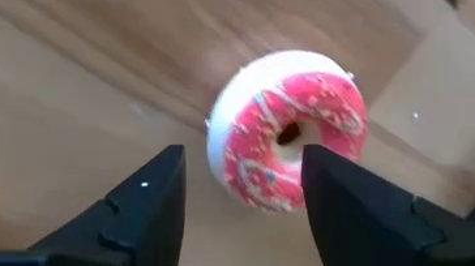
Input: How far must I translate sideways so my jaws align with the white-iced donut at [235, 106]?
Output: left 0.4 cm
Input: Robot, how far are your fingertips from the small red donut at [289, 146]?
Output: 2.1 cm
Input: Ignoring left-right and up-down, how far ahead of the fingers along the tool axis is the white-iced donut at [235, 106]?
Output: 1.0 cm
